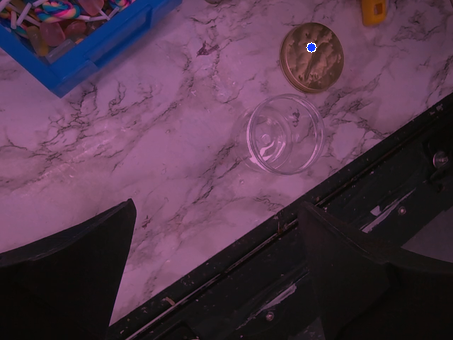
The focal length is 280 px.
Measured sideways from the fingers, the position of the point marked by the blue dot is 10.8 centimeters right.
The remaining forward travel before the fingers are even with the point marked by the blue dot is 25.1 centimeters.
